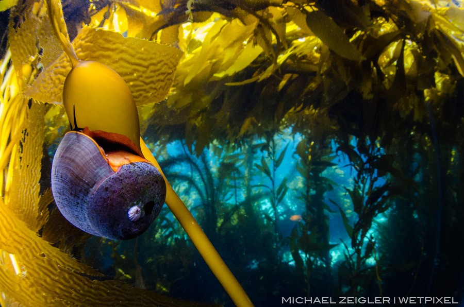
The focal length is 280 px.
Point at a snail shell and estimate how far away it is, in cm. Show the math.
Position in the image: (105, 189)
Edges: (53, 159), (155, 217)
Size in the image = √((155 - 53)² + (217 - 159)²) = 117 px
Physical size ≈ 4.8 cm
Distance = focal length × physical size / size in the image = 280 × 4.8 / 117 = 11.5 cm
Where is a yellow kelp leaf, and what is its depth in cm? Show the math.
Position in the image: (118, 56)
Edges: (39, 75), (178, 60)
Size in the image = √((178 - 39)² + (75 - 60)²) = 140 px
Physical size ≈ 9.0 cm
Distance = focal length × physical size / size in the image = 280 × 9.0 / 140 = 18.0 cm
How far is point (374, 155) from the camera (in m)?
0.219
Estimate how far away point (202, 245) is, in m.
0.167
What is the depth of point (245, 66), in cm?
20.8
